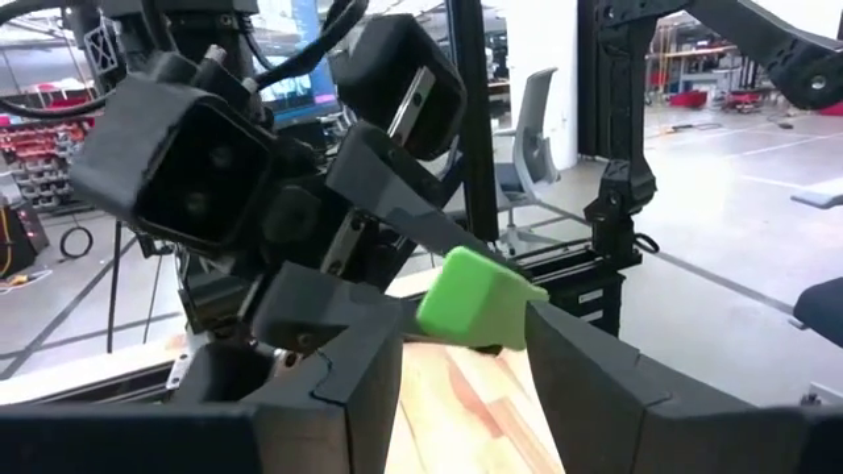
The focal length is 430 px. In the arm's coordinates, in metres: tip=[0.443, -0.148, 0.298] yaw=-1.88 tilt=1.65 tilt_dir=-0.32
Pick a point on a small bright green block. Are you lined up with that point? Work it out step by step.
Small bright green block: pixel (472, 310)
Going straight down, the gripper lands at: (464, 315)
Offset right in the picture ~ 0.002 m
Offset up in the picture ~ 0.000 m
Picture right, in the arm's axes = (cos(yaw), sin(yaw)) = (cos(-1.88), sin(-1.88)) = (-0.304, -0.953)
Picture up, in the arm's axes = (-sin(yaw), cos(yaw)) = (0.953, -0.304)
Move = offset right * picture right + offset up * picture up = 0.002 * (-0.304, -0.953) + 0.000 * (0.953, -0.304) = (-0.001, -0.002) m
Goal = tip + move = (0.443, -0.148) + (-0.001, -0.002) = (0.442, -0.150) m
Length of the move = sqrt((-0.001)**2 + (-0.002)**2) = 0.002 m
Lined up (within 0.02 m)? 0.002 < 0.02, so yes
